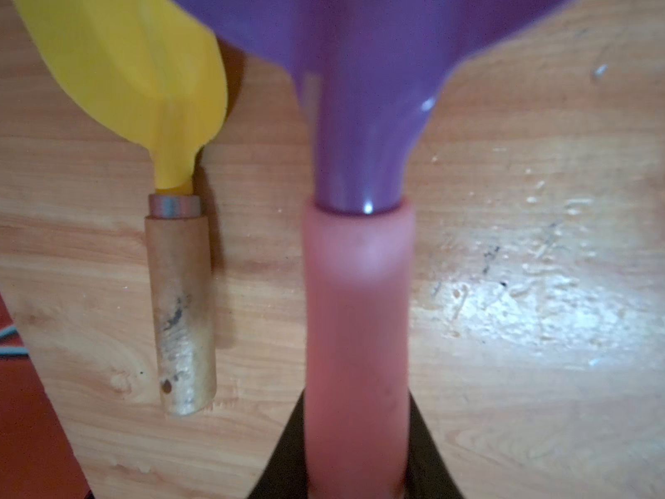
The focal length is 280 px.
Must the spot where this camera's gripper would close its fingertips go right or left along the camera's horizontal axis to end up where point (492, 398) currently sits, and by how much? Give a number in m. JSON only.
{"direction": "right", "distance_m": 0.065}

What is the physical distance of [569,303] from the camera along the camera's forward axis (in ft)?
0.329

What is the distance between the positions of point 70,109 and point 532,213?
189 millimetres

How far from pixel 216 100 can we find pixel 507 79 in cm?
9.7

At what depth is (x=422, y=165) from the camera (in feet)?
0.318

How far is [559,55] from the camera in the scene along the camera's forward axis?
7.7 cm

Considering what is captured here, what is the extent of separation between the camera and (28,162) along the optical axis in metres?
0.142

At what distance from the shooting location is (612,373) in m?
0.105

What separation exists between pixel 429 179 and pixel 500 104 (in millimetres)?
31

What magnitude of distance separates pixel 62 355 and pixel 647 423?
1.020ft

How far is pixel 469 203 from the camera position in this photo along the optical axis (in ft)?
0.319

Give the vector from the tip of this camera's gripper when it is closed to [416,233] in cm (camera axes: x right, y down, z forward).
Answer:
(2.5, -5.3, 1.0)

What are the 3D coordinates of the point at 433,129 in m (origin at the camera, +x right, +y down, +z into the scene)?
(0.035, -0.038, 0.092)

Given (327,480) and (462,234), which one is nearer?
(327,480)

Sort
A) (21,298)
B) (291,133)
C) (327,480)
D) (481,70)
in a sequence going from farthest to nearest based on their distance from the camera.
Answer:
(21,298) > (291,133) > (481,70) > (327,480)

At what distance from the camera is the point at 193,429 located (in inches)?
7.23

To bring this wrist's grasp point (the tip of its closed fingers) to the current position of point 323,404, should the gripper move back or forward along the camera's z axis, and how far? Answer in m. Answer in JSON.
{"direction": "back", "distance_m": 0.039}

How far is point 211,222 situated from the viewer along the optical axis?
0.128m

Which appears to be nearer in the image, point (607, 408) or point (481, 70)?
point (481, 70)

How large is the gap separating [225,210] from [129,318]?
9.1cm

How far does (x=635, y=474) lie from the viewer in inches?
4.66

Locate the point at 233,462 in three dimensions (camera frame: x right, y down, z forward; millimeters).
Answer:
(-61, 126, 186)

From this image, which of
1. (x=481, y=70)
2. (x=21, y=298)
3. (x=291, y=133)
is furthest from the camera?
(x=21, y=298)

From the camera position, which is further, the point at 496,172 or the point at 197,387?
the point at 197,387

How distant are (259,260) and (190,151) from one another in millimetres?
49

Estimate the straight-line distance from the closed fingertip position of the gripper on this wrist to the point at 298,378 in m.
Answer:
0.058

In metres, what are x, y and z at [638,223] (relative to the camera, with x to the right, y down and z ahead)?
(0.103, -0.008, 0.086)
